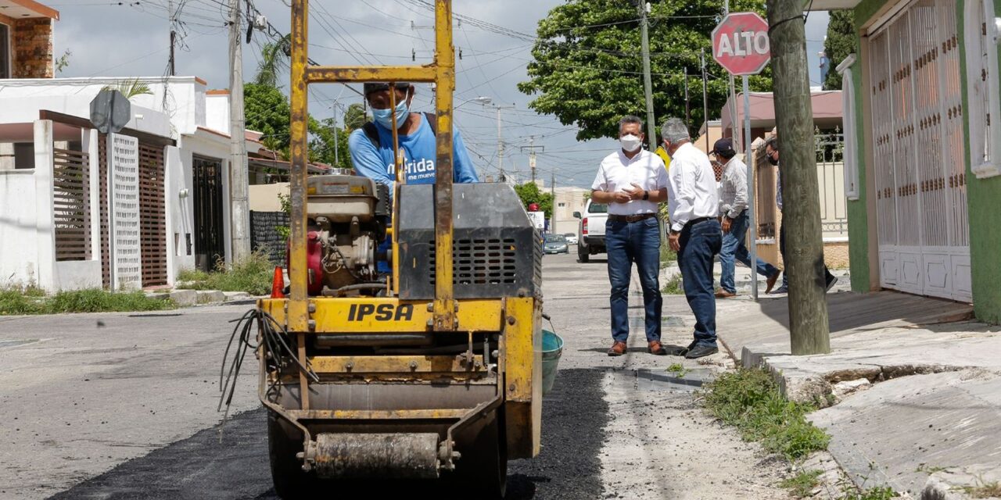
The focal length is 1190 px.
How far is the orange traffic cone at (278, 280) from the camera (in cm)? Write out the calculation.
Edges: (277, 266), (277, 298)
Actual span ≈ 13.4 cm
Apparent span = 298 − 266 = 32 px
Distance from the camera = focal length × actual span ÷ apparent span = 1190 × 13.4 ÷ 32 = 498.3 cm
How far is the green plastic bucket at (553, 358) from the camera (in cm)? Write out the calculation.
Edges: (545, 329), (545, 395)
Actual span ≈ 30.5 cm
Apparent span = 395 − 329 = 66 px
Distance from the camera = focal length × actual span ÷ apparent span = 1190 × 30.5 ÷ 66 = 549.9 cm
